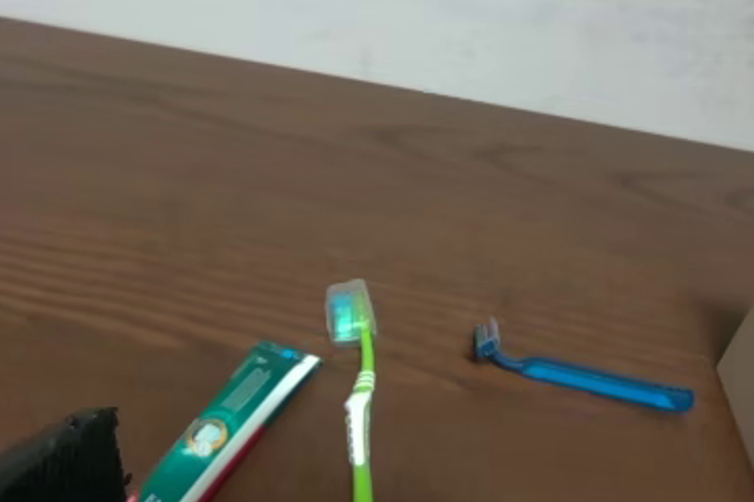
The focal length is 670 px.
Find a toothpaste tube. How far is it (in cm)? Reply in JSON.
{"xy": [205, 455], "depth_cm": 25.0}
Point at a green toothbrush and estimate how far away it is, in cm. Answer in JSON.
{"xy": [352, 325], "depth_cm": 33.2}
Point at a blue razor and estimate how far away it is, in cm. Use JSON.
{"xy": [633, 389], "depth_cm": 33.1}
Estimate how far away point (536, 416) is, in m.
0.318
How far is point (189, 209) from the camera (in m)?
0.405
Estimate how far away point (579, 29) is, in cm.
57.9
